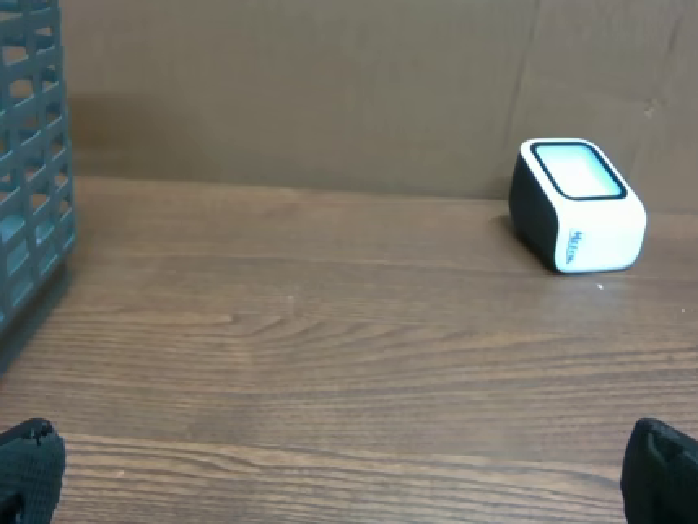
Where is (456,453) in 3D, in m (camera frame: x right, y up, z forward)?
(0.061, -0.109, 0.303)

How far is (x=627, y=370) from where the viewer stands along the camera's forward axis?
376mm

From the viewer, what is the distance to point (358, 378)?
35.1cm

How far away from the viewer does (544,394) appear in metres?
0.349

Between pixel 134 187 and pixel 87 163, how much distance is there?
0.095 metres

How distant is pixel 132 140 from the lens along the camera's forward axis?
2.035ft

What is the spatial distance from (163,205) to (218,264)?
0.144m

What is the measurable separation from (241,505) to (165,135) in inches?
18.60

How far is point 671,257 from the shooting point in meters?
0.527

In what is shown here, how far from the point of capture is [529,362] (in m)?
0.377

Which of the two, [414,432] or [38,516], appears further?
[414,432]

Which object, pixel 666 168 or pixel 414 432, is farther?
pixel 666 168

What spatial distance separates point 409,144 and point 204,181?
0.829 feet

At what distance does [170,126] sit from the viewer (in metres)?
0.609

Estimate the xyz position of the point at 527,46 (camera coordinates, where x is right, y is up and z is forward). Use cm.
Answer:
(18.4, 22.2, 54.7)

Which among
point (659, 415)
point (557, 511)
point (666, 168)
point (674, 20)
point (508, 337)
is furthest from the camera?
point (666, 168)

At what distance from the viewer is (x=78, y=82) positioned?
1.930 ft
